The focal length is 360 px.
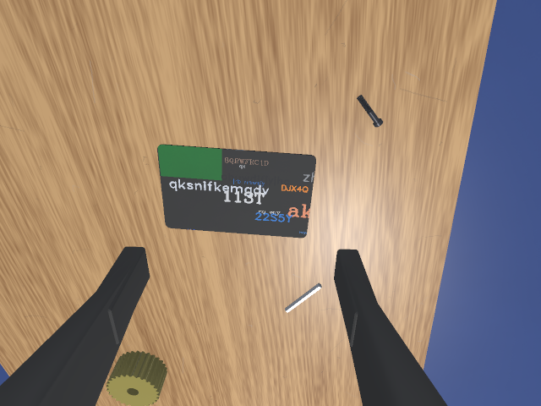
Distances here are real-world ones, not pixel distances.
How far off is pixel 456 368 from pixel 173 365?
219mm

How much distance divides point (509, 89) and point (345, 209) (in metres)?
0.098

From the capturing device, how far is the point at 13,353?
0.950 feet

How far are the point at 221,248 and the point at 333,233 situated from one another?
70mm

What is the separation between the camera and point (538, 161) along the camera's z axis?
0.188m

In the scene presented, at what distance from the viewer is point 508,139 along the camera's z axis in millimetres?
182

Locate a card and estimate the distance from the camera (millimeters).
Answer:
(236, 190), 204 millimeters

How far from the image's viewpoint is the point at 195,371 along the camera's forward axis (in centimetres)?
29.0

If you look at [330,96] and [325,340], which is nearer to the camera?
[330,96]

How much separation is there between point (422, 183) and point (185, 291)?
16.6 centimetres

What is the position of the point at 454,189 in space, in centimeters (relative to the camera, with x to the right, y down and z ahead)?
(10.1, -0.8, 19.7)

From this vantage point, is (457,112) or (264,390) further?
(264,390)

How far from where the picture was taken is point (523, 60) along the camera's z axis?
0.538 feet

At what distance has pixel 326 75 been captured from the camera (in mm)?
171

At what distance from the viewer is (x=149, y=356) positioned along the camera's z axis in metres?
0.279

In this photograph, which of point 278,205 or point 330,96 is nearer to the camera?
point 330,96

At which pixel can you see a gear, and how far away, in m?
[137,379], 0.264 m

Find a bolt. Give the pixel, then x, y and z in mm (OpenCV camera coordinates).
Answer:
[369, 112], at (48, -44, 175)

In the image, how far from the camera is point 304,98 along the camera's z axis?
0.177 m

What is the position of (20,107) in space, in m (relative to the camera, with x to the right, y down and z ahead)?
(-0.130, -0.049, 0.186)
